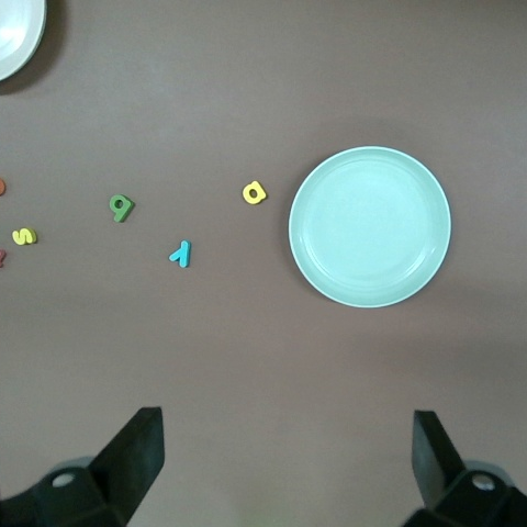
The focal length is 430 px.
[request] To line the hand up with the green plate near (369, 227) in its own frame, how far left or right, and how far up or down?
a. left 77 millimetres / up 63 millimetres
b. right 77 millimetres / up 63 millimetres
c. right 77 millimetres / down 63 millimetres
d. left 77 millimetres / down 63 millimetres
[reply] b.
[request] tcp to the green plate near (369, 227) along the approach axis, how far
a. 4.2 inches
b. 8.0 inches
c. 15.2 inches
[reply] c.
